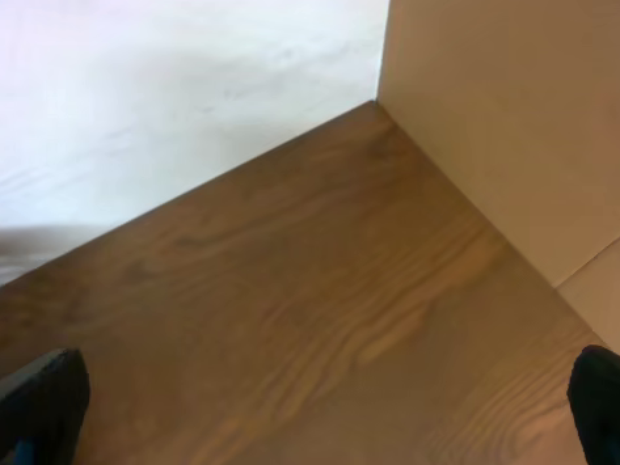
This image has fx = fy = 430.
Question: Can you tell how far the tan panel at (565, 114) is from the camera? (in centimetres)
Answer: 41.5 centimetres.

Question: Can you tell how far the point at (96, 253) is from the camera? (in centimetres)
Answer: 61.7 centimetres.

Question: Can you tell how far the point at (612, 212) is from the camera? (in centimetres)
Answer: 42.2 centimetres.

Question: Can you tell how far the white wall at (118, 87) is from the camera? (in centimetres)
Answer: 46.8 centimetres.

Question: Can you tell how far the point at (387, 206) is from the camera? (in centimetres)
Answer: 62.8 centimetres.

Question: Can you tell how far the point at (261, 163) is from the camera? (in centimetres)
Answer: 67.7 centimetres.

